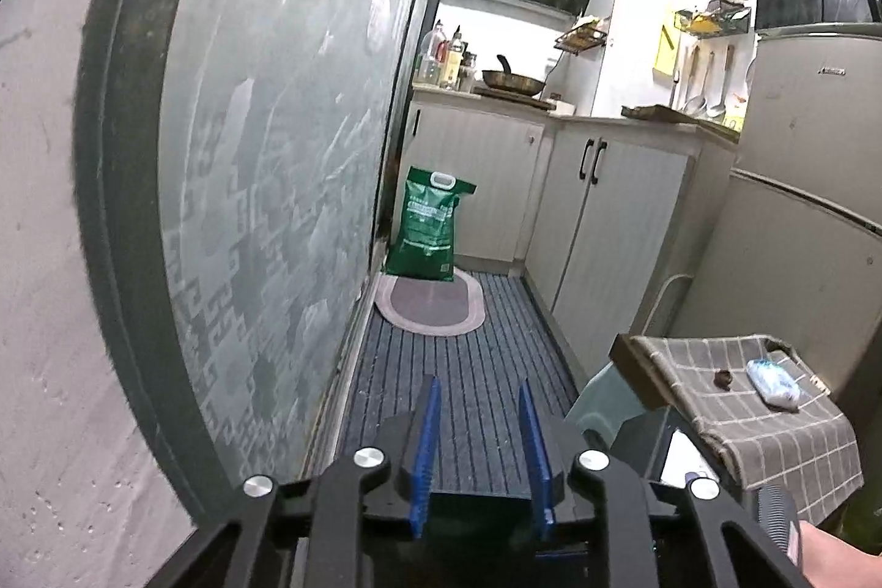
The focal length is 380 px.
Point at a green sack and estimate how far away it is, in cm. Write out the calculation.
Location: (422, 253)
Edges: (418, 278), (443, 174)
Size in pixels = √((443 − 418)² + (278 − 174)²) = 107 px
Actual size ≈ 41.5 cm
Distance = focal length × actual size ÷ size in pixels = 380 × 41.5 ÷ 107 = 147.4 cm
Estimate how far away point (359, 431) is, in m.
0.724
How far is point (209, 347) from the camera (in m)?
0.202
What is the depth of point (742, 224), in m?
0.541
